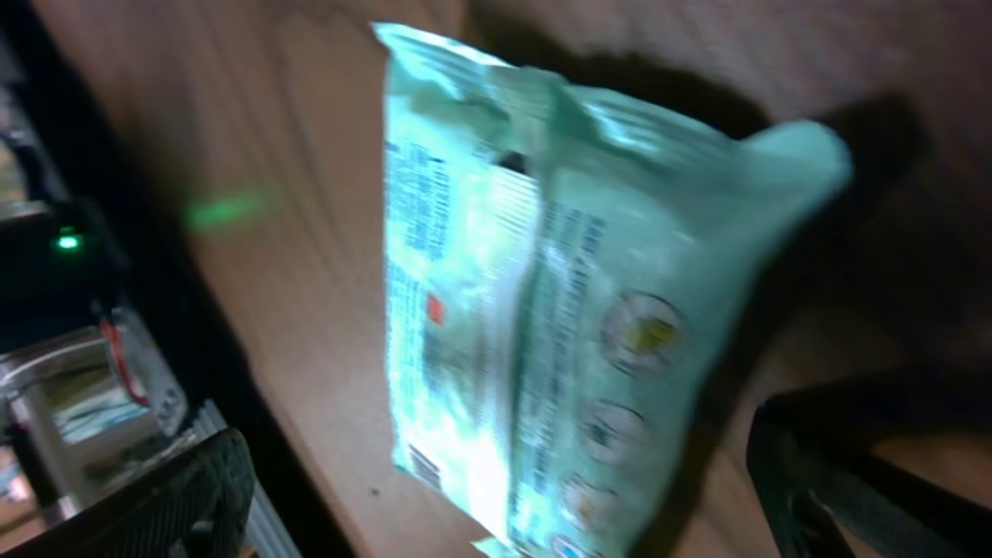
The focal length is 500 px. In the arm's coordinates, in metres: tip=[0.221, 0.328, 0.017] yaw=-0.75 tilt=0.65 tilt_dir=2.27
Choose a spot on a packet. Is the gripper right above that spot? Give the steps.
Packet: pixel (591, 219)
Spot straight below the gripper: (512, 441)
Error right in the picture ≈ 0.014 m
Error up in the picture ≈ 0.048 m
Picture right, in the arm's axes = (cos(yaw), sin(yaw)) = (cos(-0.75), sin(-0.75)) = (0.732, -0.682)
Picture up, in the arm's axes = (-sin(yaw), cos(yaw)) = (0.682, 0.732)
Move = error right × picture right + error up × picture up = 0.014 × (0.732, -0.682) + 0.048 × (0.682, 0.732) = (0.043, 0.026) m
Goal = tip + move = (0.221, 0.328) + (0.043, 0.026) = (0.264, 0.354) m
Distance to move = √(0.043² + 0.026²) = 0.050 m
Lined up (within 0.02 m)? 0.050 ≥ 0.02, so no
